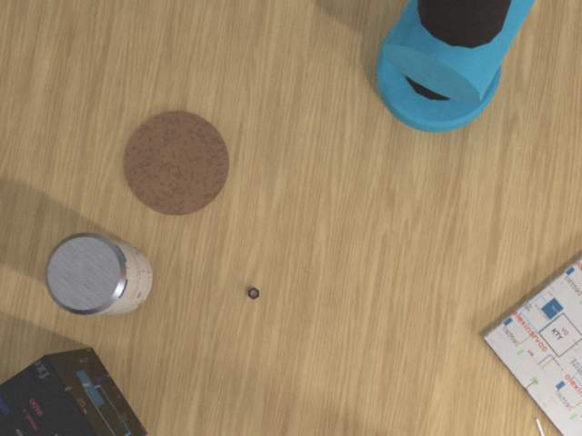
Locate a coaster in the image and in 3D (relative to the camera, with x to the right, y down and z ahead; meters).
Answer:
(176, 163), at (-0.106, -0.051, 0.875)

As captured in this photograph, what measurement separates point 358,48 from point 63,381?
1.325ft

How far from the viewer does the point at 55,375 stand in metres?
0.718

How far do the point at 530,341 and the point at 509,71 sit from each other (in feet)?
0.815

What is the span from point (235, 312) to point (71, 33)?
1.007ft

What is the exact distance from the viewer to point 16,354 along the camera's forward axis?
0.868 metres

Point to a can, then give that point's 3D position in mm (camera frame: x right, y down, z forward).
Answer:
(97,275), at (-153, 46, 749)

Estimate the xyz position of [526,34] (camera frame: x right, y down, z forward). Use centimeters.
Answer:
(21.9, -17.0, 87.9)

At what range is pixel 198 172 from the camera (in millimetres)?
874

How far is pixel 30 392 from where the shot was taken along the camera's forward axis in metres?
0.718

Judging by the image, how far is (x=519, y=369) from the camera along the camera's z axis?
2.748ft

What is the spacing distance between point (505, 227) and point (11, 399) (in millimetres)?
451

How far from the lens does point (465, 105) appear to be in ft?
2.752

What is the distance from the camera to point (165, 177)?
2.868 feet

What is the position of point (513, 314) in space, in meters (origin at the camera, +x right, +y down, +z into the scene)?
(0.198, 0.086, 0.843)

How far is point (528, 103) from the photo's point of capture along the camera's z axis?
87.2cm

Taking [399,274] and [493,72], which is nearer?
[493,72]

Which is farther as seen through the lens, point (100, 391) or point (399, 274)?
point (399, 274)

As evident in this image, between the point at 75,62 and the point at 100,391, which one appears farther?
the point at 75,62
